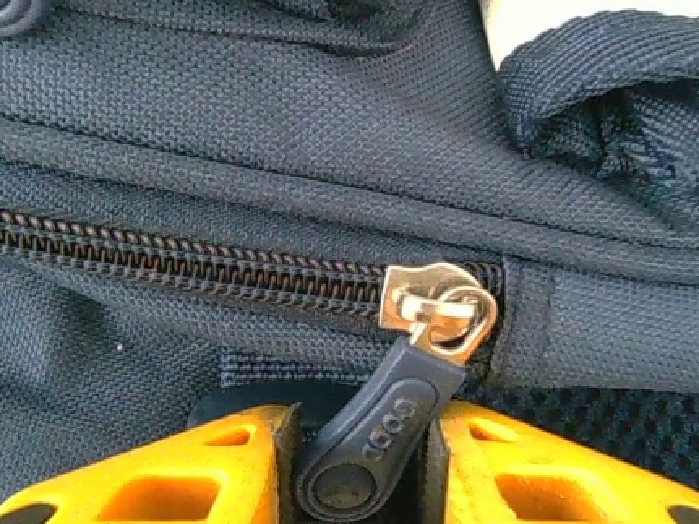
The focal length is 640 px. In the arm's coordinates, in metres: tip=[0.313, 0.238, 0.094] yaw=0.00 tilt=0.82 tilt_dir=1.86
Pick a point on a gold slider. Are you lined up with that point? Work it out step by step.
Gold slider: at (437, 304)
Going straight down, the gripper lands at: (360, 432)
Offset right in the image ≈ 0.015 m
Offset up in the image ≈ 0.016 m
Image right, in the arm's axes = (cos(yaw), sin(yaw)) = (cos(0.00), sin(0.00)) = (1.000, 0.000)
Image up, in the arm's axes = (-sin(yaw), cos(yaw)) = (0.000, 1.000)
Move = offset right × image right + offset up × image up = 0.015 × (1.000, 0.000) + 0.016 × (0.000, 1.000) = (0.015, 0.016) m
New position = tip + move = (0.313, 0.238) + (0.015, 0.016) = (0.328, 0.254) m
Length of the move = √(0.015² + 0.016²) = 0.022 m
Lined up (within 0.02 m)? 0.022 ≥ 0.02, so no
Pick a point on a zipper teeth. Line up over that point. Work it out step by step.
Zipper teeth: at (85, 236)
Going straight down, the gripper lands at: (360, 432)
Offset right in the image ≈ -0.028 m
Offset up in the image ≈ 0.024 m
Image right, in the arm's axes = (cos(yaw), sin(yaw)) = (cos(0.00), sin(0.00)) = (1.000, 0.000)
Image up, in the arm's axes = (-sin(yaw), cos(yaw)) = (0.000, 1.000)
Move = offset right × image right + offset up × image up = -0.028 × (1.000, 0.000) + 0.024 × (0.000, 1.000) = (-0.028, 0.024) m
New position = tip + move = (0.313, 0.238) + (-0.028, 0.024) = (0.285, 0.262) m
Length of the move = √((-0.028)² + 0.024²) = 0.037 m
Lined up before moving (within 0.02 m)? 0.037 ≥ 0.02, so no
